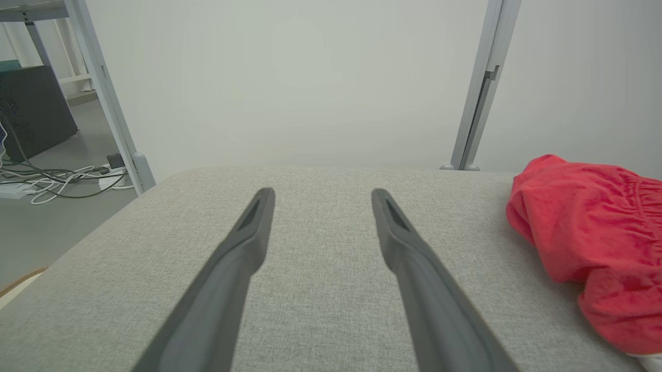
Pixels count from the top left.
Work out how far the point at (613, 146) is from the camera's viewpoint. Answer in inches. approx. 25.3in
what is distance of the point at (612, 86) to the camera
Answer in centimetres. approx. 57.4cm
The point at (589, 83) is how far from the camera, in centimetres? approx. 57.8cm
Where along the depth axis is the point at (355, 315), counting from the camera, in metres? approx. 0.199m
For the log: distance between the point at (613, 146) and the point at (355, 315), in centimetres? approx. 88.7cm
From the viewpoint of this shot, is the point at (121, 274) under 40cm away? yes
